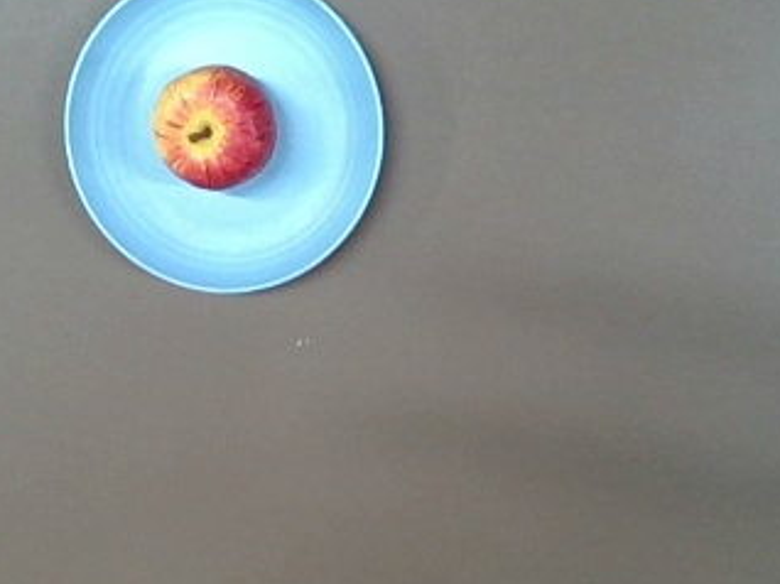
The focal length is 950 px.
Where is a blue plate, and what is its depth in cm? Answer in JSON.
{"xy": [256, 236], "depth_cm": 61.9}
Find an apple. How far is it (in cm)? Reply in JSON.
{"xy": [212, 109], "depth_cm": 55.3}
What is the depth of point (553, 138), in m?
0.603
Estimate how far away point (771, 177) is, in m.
0.600
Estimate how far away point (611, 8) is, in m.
0.583
